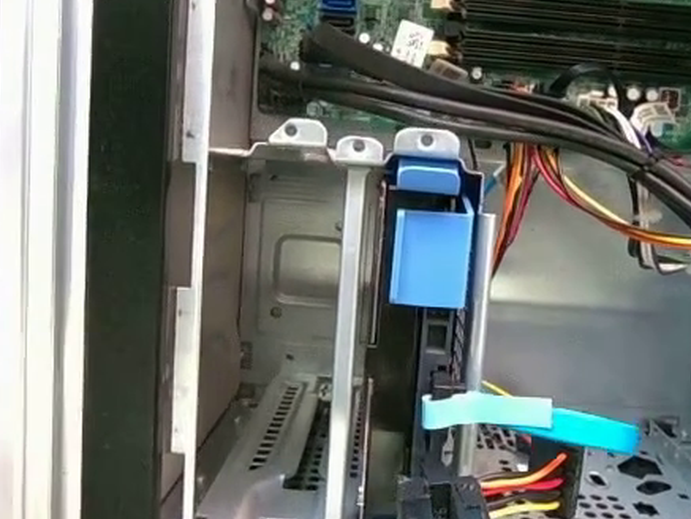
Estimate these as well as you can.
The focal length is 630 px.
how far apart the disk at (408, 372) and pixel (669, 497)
161mm
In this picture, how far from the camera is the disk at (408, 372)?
180mm
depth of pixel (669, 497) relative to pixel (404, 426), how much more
77mm
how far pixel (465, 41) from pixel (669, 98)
103mm
